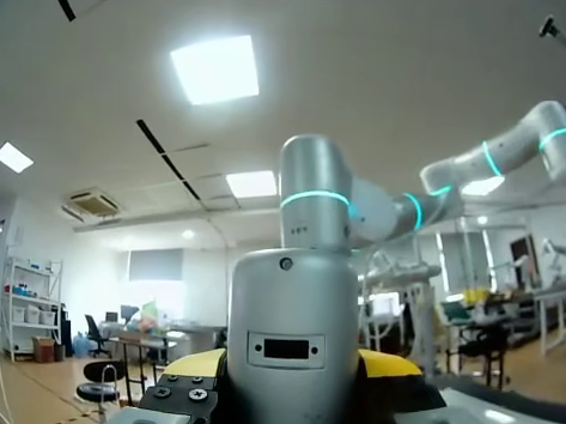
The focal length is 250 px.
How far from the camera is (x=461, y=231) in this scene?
399.3 centimetres

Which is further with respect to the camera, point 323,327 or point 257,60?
point 257,60

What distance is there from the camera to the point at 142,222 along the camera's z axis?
3896mm

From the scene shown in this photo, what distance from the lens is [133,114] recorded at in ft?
6.329

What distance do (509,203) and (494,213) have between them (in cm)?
41.7

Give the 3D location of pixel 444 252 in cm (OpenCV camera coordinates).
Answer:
(318.7, 71.1, 424.2)

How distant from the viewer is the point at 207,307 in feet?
14.202

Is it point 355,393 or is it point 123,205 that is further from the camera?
point 123,205

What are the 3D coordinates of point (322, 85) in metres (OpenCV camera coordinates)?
(0.312, -1.068, 1.924)

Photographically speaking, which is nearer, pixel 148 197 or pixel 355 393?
pixel 355 393

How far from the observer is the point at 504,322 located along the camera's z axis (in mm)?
1278

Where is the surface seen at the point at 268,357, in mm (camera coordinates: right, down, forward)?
(-5, 45, 70)

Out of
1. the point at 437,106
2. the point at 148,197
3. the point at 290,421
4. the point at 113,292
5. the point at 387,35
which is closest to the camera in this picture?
the point at 290,421

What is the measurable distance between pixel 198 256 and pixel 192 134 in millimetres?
2995

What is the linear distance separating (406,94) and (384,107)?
0.840 feet

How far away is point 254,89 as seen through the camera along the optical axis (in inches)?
73.89

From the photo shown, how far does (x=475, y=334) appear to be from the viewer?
1688mm

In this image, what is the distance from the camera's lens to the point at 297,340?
0.070m

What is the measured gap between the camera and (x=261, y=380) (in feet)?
0.221

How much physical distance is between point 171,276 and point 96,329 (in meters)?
1.976

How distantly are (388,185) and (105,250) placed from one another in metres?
5.678

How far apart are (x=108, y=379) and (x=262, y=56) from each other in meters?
2.362

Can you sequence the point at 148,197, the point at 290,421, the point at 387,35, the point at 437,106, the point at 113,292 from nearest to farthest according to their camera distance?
the point at 290,421, the point at 387,35, the point at 437,106, the point at 148,197, the point at 113,292
